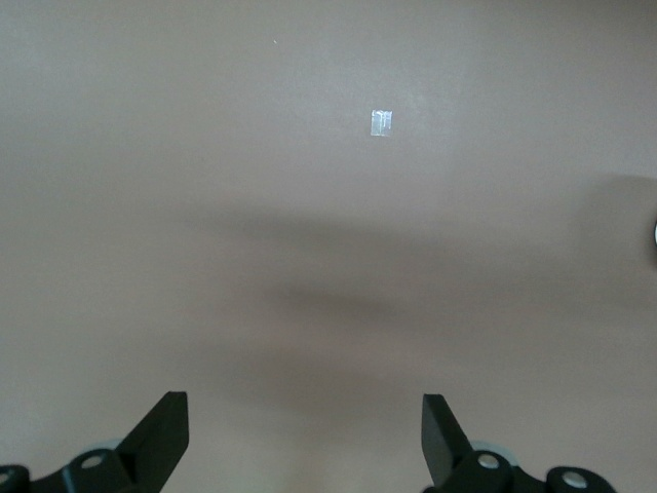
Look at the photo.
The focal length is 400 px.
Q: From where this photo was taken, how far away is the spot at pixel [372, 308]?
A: 55.7 cm.
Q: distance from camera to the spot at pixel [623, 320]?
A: 53.5 cm.
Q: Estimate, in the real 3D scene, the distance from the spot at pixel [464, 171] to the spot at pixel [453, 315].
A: 19.7 cm.
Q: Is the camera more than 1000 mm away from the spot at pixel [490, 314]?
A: No.
